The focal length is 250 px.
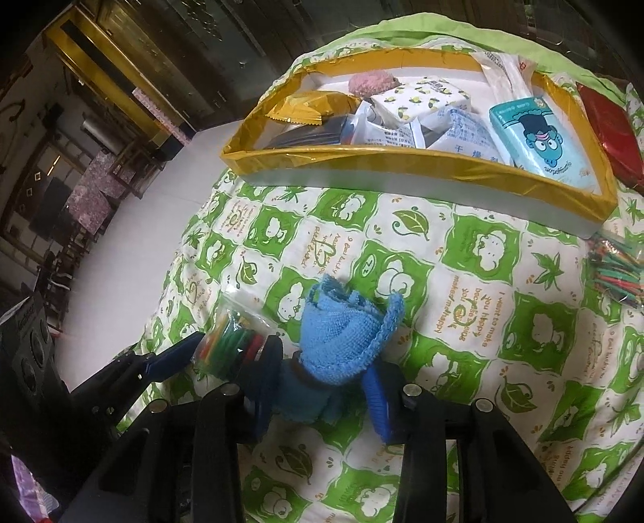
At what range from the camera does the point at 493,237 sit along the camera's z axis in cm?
11.7

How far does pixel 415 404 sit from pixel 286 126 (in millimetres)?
276

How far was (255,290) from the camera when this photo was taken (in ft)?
0.547

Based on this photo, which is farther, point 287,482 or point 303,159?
point 303,159

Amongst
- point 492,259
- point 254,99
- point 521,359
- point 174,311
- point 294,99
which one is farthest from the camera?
point 254,99

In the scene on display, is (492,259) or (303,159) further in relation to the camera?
(303,159)

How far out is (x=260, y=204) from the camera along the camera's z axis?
199 millimetres

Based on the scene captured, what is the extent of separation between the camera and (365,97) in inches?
7.24

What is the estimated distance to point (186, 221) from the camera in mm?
1276

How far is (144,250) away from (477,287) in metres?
1.886

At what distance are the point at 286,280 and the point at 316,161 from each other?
0.078 meters

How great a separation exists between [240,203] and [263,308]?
0.111m

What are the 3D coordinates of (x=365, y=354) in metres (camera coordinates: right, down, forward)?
(0.019, 0.030, 0.094)

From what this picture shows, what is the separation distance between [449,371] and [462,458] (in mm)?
56

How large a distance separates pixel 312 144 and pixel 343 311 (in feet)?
0.426

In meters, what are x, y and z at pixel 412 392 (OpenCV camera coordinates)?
(0.033, 0.040, 0.076)

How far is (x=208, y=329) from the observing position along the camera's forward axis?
0.170 m

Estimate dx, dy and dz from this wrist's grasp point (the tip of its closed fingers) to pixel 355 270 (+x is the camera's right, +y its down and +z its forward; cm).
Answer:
(2.0, -4.1, 1.4)

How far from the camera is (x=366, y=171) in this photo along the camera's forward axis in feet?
0.456

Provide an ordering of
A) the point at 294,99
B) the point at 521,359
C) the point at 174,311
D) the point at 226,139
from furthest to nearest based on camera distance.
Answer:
the point at 226,139, the point at 174,311, the point at 294,99, the point at 521,359

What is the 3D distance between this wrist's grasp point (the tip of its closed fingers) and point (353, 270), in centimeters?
4.7

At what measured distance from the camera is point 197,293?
189 millimetres

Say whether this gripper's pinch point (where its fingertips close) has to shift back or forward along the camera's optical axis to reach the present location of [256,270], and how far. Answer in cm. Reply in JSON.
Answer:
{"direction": "forward", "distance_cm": 4.3}

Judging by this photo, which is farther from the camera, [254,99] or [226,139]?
[226,139]

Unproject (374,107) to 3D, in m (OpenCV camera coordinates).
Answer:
(0.047, -0.143, 0.168)

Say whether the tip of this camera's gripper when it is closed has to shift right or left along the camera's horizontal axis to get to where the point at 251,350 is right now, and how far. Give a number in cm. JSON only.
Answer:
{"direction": "left", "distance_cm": 4.3}

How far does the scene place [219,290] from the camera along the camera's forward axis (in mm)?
184
